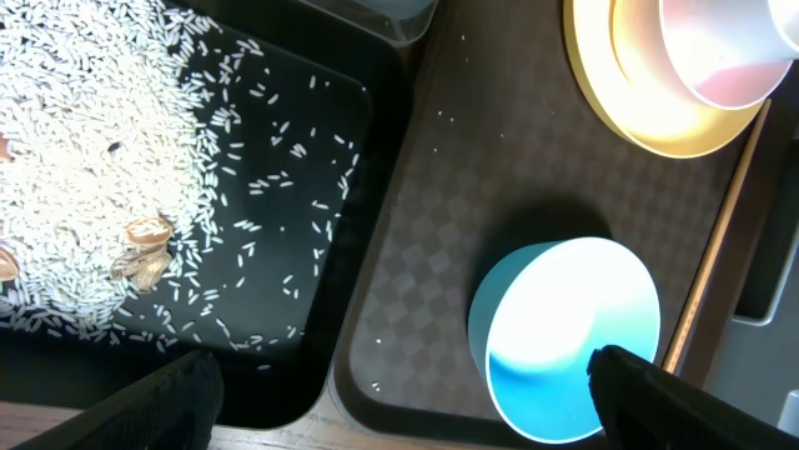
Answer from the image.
vertical distance from gripper axis to the black tray at (x=65, y=373) (tool frame)? Jog 69 mm down.
The light blue bowl at (x=564, y=304) sideways from the fingers: how far? Estimate: 110 mm to the right.
How far must the arm move sideways so the gripper is aligned with the black tray at (x=65, y=373)? From here, 154 mm to the left.
